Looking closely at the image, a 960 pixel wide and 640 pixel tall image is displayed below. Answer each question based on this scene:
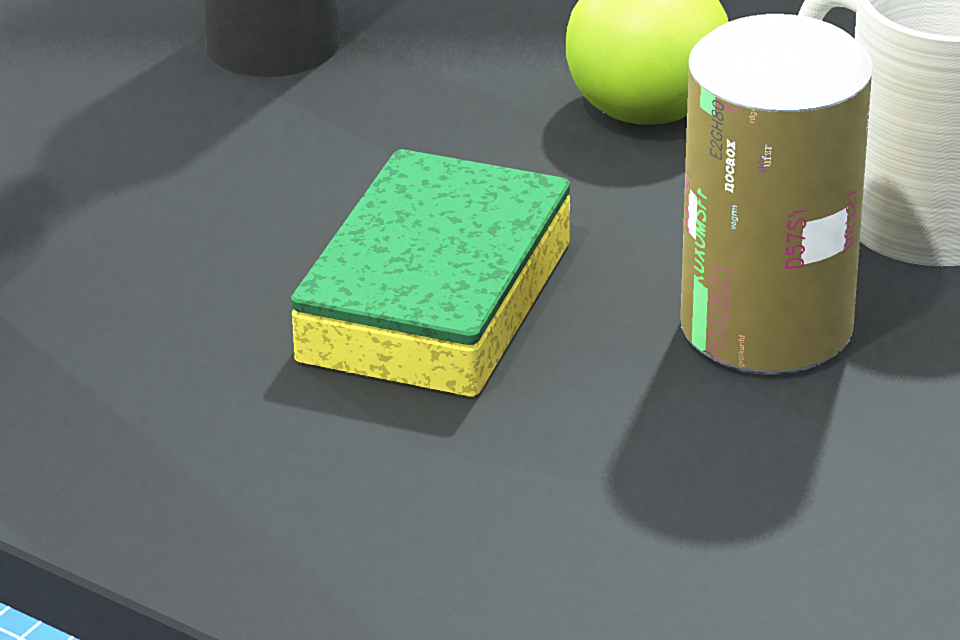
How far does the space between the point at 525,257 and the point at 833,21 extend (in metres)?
0.275

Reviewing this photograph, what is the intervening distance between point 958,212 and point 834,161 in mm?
115

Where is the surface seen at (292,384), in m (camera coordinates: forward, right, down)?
(1.131, -0.070, 0.024)

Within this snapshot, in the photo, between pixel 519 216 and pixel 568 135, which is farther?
pixel 568 135

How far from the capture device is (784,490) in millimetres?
1075

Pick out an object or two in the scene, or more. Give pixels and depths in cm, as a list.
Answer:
- sponge (432, 272): 113.7 cm

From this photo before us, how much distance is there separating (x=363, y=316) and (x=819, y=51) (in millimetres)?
194

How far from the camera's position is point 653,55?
1241 mm

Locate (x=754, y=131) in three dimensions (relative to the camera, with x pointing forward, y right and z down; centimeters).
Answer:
(107.0, 9.7, -6.7)

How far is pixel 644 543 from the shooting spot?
3.448ft

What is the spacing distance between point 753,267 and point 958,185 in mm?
115

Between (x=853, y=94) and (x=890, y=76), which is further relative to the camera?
(x=890, y=76)

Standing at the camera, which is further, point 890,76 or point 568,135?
point 568,135

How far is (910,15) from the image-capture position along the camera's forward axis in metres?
1.205

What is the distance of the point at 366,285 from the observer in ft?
3.710

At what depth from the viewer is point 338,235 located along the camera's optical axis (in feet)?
3.803

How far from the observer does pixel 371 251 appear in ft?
3.772

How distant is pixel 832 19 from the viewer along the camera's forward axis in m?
1.358
